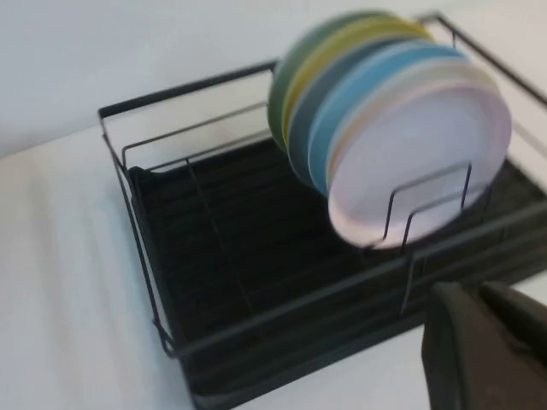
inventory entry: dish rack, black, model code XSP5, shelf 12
<question>Is pixel <228, 34> out past 420 mm from the camera? Yes or no?</question>
<answer>yes</answer>
<question>Tell me which of pixel <332, 262> and pixel <380, 111> sits nearer to the lens.</question>
<answer>pixel <380, 111></answer>
<question>How much further from the camera does the rack at <223, 248> appear to be than pixel <502, 333> in mm?</question>
<answer>458 mm</answer>
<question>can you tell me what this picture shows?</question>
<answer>a stack of colorful plates standing upright at one end of a black dish rack on a white surface.</answer>
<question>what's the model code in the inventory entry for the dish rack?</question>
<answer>it's XSP5</answer>
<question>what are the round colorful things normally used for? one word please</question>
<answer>eating</answer>
<question>Depth of pixel <493, 394> from the viewer in mm?</question>
<answer>65 mm</answer>
